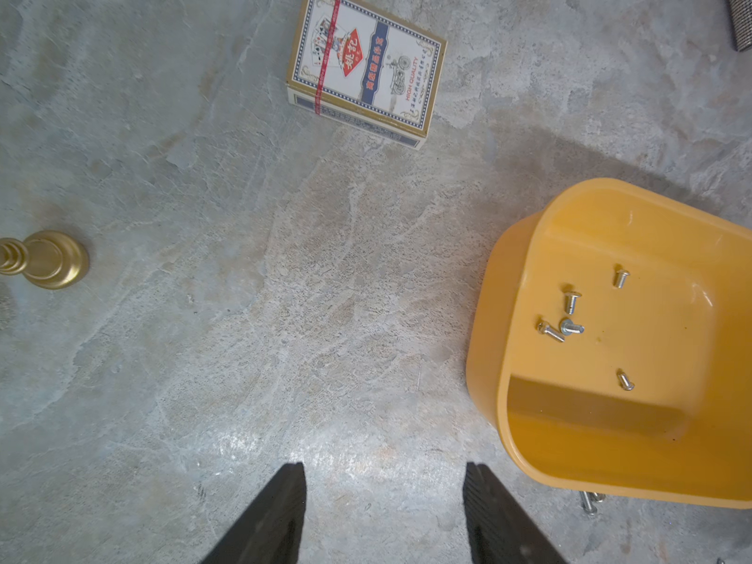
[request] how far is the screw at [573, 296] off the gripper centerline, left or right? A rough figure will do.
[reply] 14 centimeters to the right
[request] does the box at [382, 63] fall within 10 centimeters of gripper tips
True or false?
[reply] false
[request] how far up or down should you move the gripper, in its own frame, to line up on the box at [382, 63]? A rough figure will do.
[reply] 12 centimeters up
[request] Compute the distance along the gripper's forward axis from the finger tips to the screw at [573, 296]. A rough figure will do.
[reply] 15 centimeters
